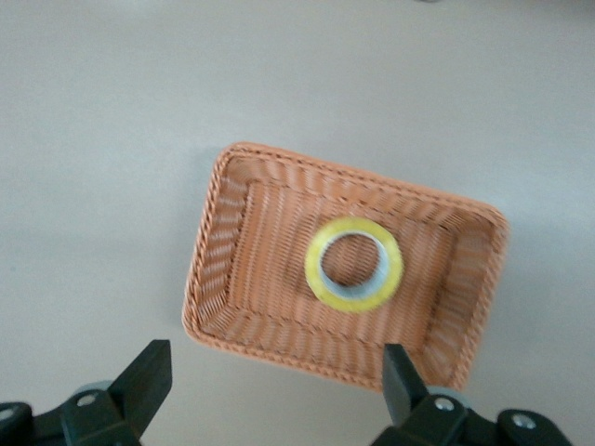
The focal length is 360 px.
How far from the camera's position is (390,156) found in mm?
464

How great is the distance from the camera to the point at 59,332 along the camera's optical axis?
500 mm

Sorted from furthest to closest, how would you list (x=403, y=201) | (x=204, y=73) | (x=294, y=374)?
(x=294, y=374) > (x=204, y=73) > (x=403, y=201)

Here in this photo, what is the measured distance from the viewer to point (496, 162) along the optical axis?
0.460 meters

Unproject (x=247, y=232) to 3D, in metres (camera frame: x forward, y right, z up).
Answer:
(0.476, -0.069, -0.008)

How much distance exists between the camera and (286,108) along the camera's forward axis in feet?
1.517

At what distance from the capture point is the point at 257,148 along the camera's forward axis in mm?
409

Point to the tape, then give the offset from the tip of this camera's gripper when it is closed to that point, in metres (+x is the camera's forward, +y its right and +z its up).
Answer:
(353, 264), offset (0.312, 0.081, 0.013)

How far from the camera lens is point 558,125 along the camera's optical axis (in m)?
0.454

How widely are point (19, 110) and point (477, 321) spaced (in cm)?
63.8

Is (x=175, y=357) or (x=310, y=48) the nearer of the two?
(x=310, y=48)

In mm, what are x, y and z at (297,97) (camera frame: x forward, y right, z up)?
(461, -4, 167)

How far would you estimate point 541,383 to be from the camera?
485mm

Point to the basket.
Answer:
(353, 168)

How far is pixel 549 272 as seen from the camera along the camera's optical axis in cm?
47.1

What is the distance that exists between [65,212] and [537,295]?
64.3 centimetres

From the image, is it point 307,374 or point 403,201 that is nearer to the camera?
point 403,201

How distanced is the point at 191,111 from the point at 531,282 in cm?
50.0

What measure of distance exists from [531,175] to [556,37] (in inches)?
6.72
